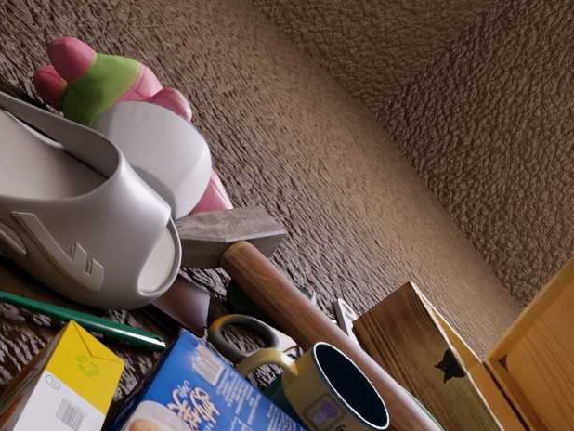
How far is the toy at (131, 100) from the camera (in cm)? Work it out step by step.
Endpoints: (47, 44), (233, 206)
Actual size ≈ 23.6 cm
Size in the image = √((233 − 47)² + (206 − 44)²) = 247 px
Focal length ≈ 850 px
Distance from the camera = focal length × actual size / size in the image = 850 × 23.6 / 247 = 81.2 cm
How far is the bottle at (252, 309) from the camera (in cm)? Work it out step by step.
Endpoints: (225, 294), (316, 302)
Actual size ≈ 9.7 cm
Size in the image = √((316 − 225)² + (302 − 294)²) = 91 px
Distance from the camera = focal length × actual size / size in the image = 850 × 9.7 / 91 = 90.6 cm
